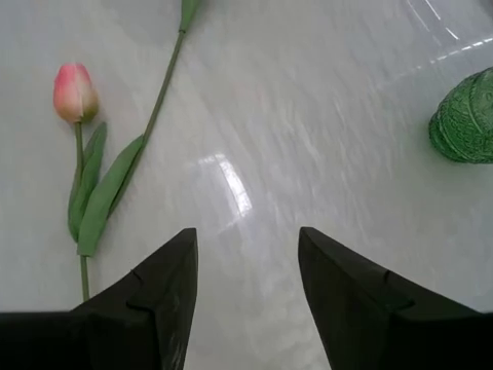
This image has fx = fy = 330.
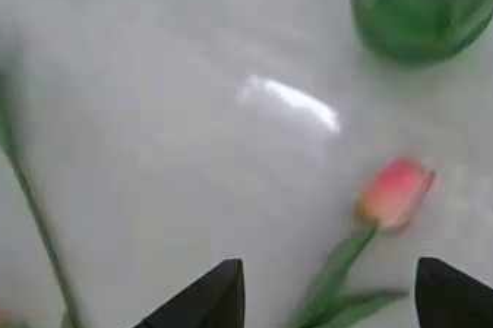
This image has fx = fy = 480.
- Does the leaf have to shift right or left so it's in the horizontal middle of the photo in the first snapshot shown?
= right
